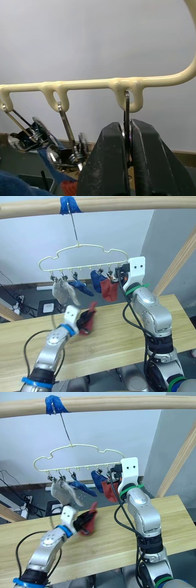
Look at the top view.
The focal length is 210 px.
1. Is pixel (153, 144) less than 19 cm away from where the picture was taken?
Yes
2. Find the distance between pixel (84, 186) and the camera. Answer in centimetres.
Approximately 6.3 cm.
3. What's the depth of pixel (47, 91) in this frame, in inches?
5.8 in, roughly.
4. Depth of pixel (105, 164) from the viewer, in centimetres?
Somewhere near 6.7 cm.
